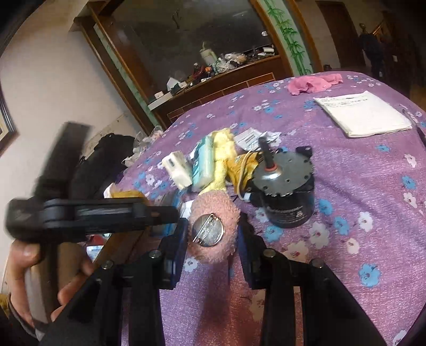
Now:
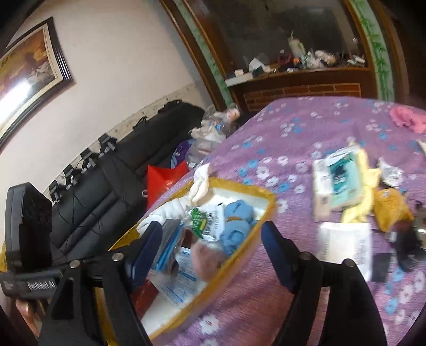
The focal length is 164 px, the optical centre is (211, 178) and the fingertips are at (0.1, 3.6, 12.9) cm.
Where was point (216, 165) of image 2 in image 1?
[123, 184]
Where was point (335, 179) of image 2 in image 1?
[194, 164]
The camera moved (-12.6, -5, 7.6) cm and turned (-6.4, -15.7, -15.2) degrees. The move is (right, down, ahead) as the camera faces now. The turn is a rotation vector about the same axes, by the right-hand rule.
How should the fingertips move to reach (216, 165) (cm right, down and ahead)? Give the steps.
Match in image 1: (123, 184)
Lens distortion: too large to triangulate
Depth by eye ≈ 38.6 cm
Right of the camera ≈ 1.0 cm
Down from the camera ≈ -3.2 cm
Offset = (right, down, depth) - fingertips = (1.0, -3.2, 38.6) - (0.1, 3.6, 12.9) = (0.9, -6.8, 25.7) cm
Would closing now pinch that exact spot? no
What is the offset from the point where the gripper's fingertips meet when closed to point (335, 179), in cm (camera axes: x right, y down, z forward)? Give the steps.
Match in image 1: (194, 164)
Lens distortion: too large to triangulate
Depth by eye ≈ 18.5 cm
Right of the camera ≈ 17.7 cm
Down from the camera ≈ 0.1 cm
Offset = (right, down, depth) - fingertips = (17.7, 0.1, 18.5) - (0.1, 3.6, 12.9) = (17.6, -3.5, 5.6) cm
Would closing now pinch that exact spot? no
